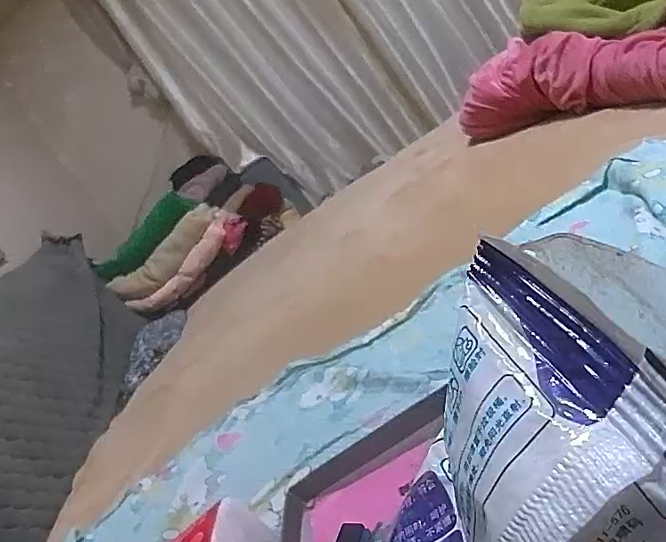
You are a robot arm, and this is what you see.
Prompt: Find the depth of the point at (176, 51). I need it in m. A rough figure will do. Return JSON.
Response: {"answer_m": 2.69}

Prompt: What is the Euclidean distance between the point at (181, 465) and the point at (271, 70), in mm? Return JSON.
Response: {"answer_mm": 2427}

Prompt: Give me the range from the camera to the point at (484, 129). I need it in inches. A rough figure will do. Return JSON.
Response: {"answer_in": 44}

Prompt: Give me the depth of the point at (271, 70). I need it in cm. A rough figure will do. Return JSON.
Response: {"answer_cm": 275}

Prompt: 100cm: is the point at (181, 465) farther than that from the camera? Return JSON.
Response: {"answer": false}

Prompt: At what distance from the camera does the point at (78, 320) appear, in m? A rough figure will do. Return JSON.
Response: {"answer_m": 1.66}

